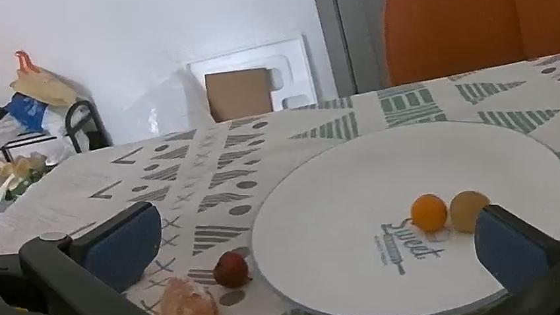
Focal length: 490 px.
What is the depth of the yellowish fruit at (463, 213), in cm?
31.9
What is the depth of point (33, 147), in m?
1.80
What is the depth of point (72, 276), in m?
0.07
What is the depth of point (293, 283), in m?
0.27
